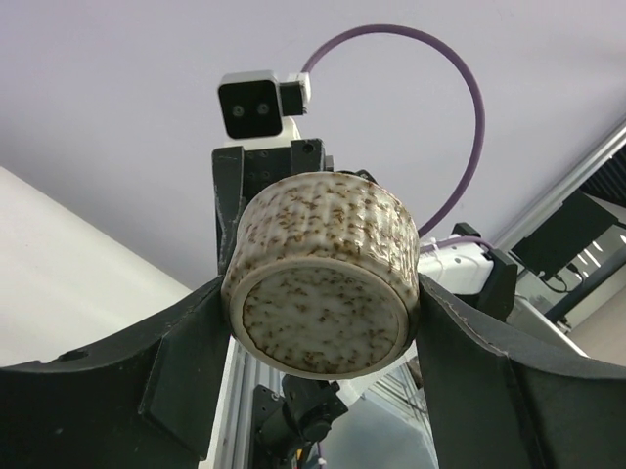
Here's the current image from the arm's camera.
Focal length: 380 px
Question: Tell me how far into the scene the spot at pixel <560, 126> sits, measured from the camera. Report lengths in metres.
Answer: I'd estimate 0.737 m.

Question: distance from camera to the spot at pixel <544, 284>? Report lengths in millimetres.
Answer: Roughly 940 mm from the viewpoint.

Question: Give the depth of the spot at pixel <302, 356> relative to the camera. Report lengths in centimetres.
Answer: Close to 13.1 cm.

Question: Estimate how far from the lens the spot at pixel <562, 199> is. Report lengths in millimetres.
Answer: Looks like 782 mm.

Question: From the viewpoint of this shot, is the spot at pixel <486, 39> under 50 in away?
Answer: yes

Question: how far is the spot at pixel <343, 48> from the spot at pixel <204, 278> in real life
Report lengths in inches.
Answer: ~20.2 in

